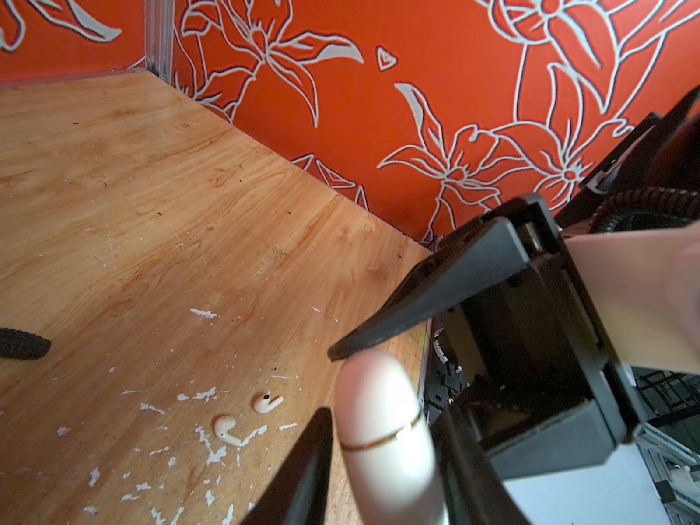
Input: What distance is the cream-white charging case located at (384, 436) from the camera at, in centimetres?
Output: 6 centimetres
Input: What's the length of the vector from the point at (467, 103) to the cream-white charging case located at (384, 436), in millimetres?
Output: 625 millimetres
